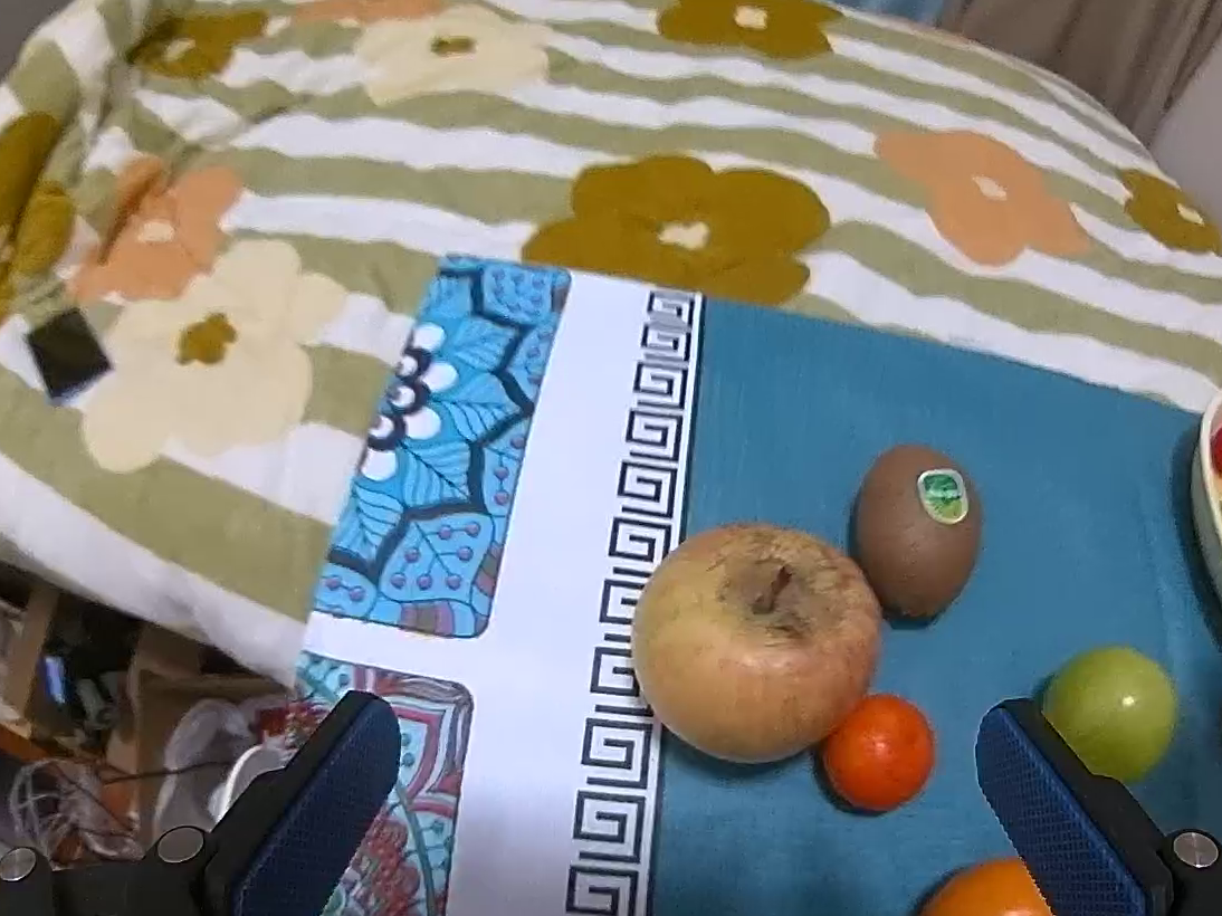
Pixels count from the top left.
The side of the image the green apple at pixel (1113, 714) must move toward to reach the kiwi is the left.
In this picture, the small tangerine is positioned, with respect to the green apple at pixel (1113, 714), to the left.
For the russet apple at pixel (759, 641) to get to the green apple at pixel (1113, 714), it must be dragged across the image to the right.
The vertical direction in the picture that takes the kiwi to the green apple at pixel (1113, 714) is down.
